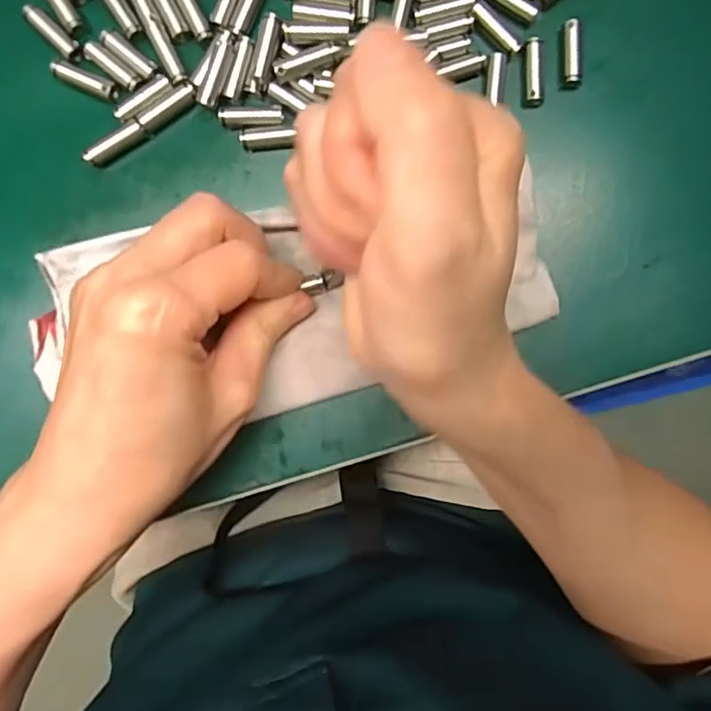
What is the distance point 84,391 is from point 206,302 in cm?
4.4

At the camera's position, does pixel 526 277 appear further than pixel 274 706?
Yes

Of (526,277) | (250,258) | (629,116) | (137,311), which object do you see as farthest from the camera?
(629,116)

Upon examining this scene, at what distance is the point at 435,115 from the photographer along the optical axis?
0.11 m

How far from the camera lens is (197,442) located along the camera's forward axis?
7.34 inches

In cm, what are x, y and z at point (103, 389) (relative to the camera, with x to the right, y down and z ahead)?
(-7.3, 1.0, 17.3)

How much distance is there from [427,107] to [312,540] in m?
0.29

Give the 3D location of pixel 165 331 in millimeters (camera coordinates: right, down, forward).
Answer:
(-54, -7, 167)

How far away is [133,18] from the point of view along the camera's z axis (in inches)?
8.81

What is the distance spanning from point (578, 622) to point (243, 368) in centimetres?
17.1

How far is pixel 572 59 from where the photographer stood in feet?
0.71

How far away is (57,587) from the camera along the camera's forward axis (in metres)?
0.19

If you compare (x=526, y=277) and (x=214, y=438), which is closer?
(x=214, y=438)

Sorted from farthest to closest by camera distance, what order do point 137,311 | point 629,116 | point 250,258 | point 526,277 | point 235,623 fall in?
point 629,116, point 235,623, point 526,277, point 250,258, point 137,311

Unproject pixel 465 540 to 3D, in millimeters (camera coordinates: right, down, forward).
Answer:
(64, 108, 335)

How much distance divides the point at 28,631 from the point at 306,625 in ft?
0.34

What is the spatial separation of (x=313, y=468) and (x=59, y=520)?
89mm

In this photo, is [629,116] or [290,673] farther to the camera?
[629,116]

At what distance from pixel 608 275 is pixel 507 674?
0.25m

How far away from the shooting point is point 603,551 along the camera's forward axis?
0.20m

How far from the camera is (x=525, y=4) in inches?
8.46

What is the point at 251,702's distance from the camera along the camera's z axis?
0.19 m

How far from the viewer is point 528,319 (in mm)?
221
